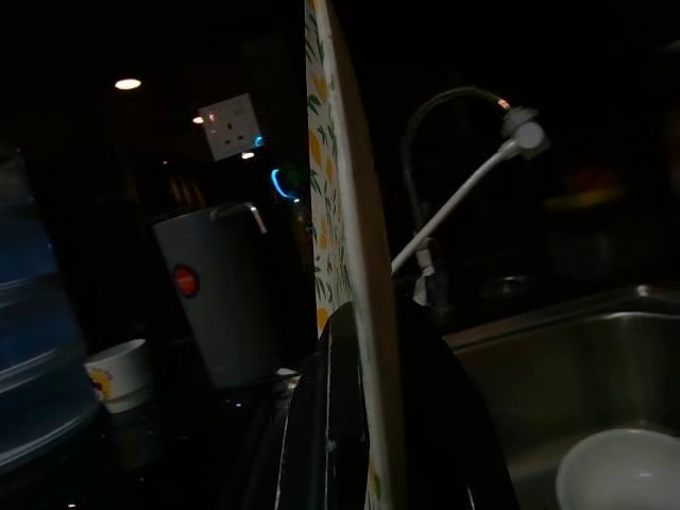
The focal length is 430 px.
Depth estimate for point (669, 447), please.
=> Around 44.0 cm.
Next, the distance between point (519, 354) and point (56, 272).
=> 67.7 cm or so.
Would you say point (56, 272) or point (651, 464) is farther from the camera?
=> That's point (56, 272).
Which is nearer to the camera, would you say: point (136, 421) or point (258, 220)?
=> Point (258, 220) is in front.
i need the depth for point (519, 354)
=> Roughly 55.7 cm.
Estimate the real-world distance between point (136, 421) and point (240, 205).
=> It's about 31.8 cm.
Give me the depth of point (240, 205).
=> About 50.6 cm from the camera.
distance point (651, 464) and point (258, 220)
=> My estimate is 48.4 cm.
